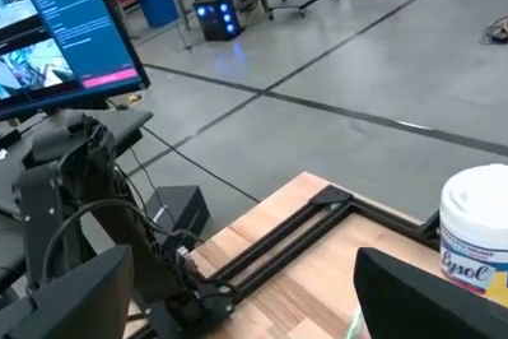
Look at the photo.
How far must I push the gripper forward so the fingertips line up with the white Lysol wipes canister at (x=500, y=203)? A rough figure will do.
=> about 30 centimeters
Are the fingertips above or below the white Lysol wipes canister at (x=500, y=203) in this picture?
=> below
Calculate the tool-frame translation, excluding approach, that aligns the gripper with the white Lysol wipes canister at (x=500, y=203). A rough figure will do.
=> 29 centimeters to the right, 10 centimeters down
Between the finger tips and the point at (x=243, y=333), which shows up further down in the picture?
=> the point at (x=243, y=333)
